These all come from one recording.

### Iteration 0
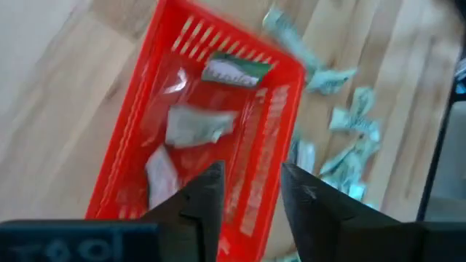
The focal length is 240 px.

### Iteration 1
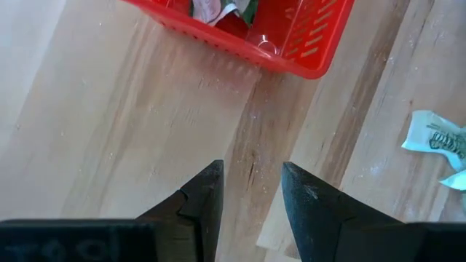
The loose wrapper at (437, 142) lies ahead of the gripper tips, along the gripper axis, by 64 mm.

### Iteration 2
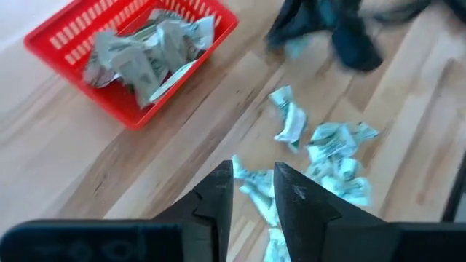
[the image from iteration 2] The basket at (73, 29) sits 217 mm from the gripper's fingertips.
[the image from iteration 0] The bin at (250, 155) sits 97 mm from the gripper's fingertips.
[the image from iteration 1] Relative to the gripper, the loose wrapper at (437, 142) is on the right.
